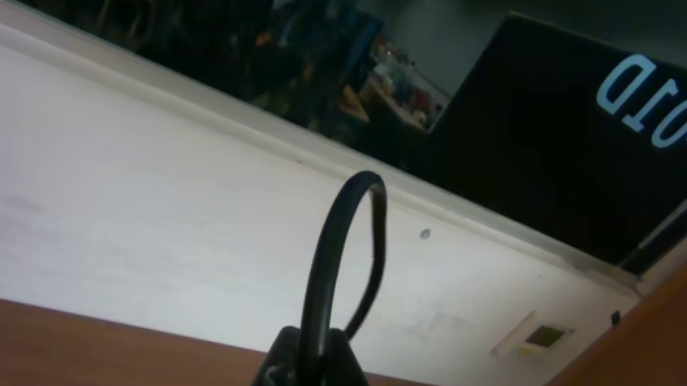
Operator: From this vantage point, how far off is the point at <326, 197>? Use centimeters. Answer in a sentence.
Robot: The point at <326, 197> sits 59.1 centimeters from the camera.
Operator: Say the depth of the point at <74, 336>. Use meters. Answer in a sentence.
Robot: The camera sees the point at <74, 336> at a depth of 0.572 meters.
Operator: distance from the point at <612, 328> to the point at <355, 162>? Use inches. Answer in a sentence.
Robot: The Euclidean distance from the point at <612, 328> to the point at <355, 162> measures 29.1 inches.
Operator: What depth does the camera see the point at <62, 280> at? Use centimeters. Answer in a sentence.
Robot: The depth of the point at <62, 280> is 56.3 centimeters.
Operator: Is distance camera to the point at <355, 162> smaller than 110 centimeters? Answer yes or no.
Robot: yes
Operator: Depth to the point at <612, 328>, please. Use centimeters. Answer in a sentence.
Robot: The estimated depth of the point at <612, 328> from the camera is 93.4 centimeters.
